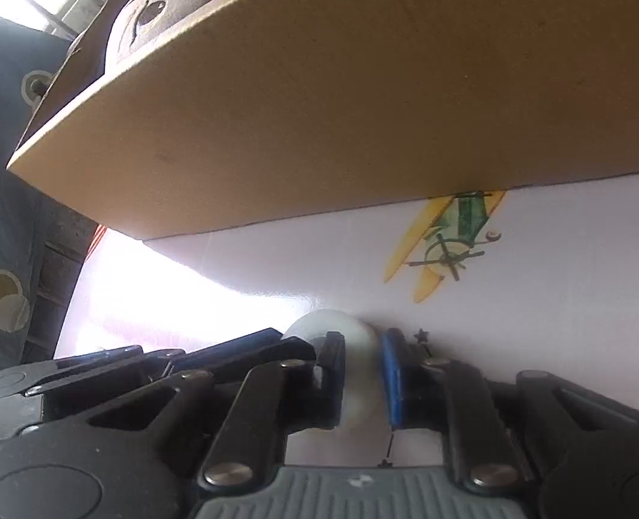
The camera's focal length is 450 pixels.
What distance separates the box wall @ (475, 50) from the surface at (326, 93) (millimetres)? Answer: around 53 mm
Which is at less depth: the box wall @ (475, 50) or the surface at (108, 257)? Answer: the box wall @ (475, 50)
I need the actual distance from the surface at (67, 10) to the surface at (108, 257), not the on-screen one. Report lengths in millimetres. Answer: around 1484 mm
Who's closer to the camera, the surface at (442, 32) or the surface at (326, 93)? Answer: the surface at (442, 32)
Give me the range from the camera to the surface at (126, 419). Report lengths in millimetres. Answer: around 80 mm
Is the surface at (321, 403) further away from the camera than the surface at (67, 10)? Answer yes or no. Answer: no
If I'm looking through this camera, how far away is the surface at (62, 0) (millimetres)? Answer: around 1251 mm
